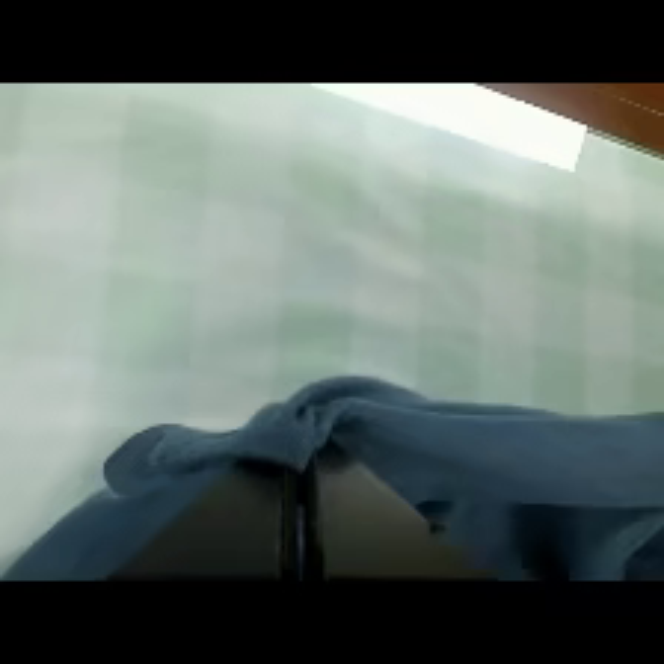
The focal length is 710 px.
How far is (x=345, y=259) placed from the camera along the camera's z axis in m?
0.34

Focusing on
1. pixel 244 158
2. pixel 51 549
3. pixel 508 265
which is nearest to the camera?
pixel 51 549

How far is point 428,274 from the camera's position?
14.38 inches

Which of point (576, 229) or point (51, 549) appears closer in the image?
point (51, 549)

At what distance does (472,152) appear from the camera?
388 millimetres

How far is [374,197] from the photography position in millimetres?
355

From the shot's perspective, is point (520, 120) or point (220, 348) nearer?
point (220, 348)

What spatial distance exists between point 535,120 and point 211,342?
239 millimetres

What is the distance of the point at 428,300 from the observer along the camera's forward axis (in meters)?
0.36

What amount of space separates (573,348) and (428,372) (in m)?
0.10

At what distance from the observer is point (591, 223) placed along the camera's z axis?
423 mm

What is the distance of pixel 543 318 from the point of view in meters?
0.40

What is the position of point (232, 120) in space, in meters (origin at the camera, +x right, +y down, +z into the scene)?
(-0.035, -0.102, 0.326)

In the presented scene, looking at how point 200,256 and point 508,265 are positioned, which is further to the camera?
point 508,265

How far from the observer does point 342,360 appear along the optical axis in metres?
0.34

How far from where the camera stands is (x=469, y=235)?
1.248ft

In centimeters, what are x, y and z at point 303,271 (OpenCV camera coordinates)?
(-0.3, -3.4, 33.3)

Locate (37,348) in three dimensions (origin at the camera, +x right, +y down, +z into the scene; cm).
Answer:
(-10.5, 0.2, 27.6)

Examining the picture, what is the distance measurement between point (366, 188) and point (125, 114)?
11.9 cm

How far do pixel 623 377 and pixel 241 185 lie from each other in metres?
0.26

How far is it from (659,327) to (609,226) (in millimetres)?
72

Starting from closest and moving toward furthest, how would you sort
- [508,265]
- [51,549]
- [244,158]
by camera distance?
[51,549]
[244,158]
[508,265]

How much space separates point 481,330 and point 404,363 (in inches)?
2.08
